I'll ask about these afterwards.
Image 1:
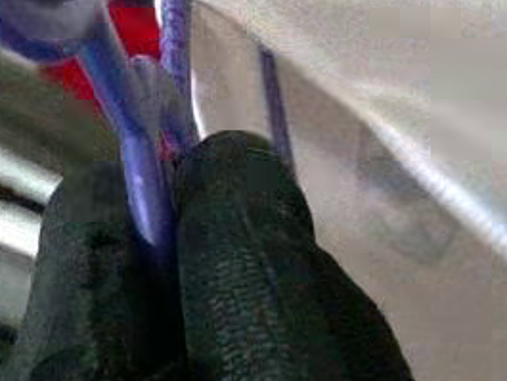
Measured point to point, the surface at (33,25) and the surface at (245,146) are 0.030 m apart.
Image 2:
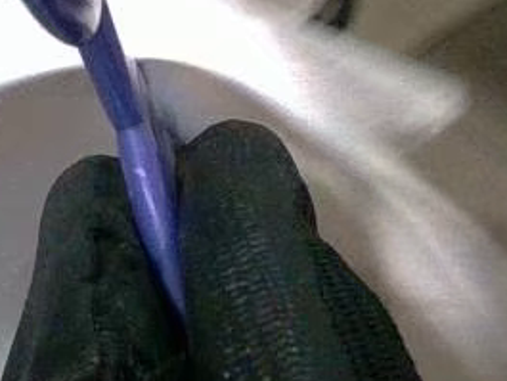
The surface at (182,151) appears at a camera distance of 0.086 m.
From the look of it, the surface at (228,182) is 0.075 m from the camera.
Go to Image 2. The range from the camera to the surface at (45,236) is 0.075 m.
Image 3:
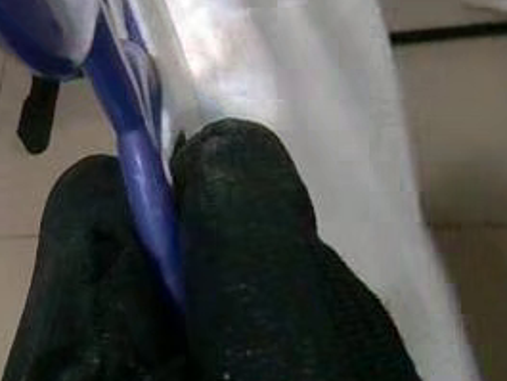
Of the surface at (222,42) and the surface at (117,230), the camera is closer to the surface at (117,230).
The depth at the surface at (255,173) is 0.078 m.
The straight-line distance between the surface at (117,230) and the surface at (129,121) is 0.013 m.
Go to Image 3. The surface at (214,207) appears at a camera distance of 0.073 m.
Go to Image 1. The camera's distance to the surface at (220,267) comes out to 0.067 m.
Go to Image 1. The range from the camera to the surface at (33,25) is 0.061 m.
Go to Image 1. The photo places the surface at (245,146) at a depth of 0.083 m.
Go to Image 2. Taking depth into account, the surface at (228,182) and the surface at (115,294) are 0.016 m apart.
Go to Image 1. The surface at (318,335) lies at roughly 0.063 m from the camera.
